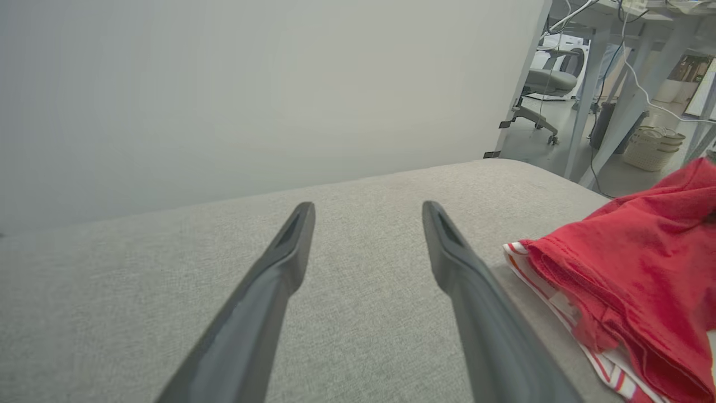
The spot at (169, 88) appears at a camera distance of 464 millimeters.
Weighing the spot at (434, 150) against the spot at (114, 314) for camera distance, the nearer is the spot at (114, 314).
Along the camera's viewing axis, the spot at (269, 99) is 530 millimeters out.
Relative to the camera, the spot at (283, 158) is deeper than the spot at (157, 313) by 394 millimeters.
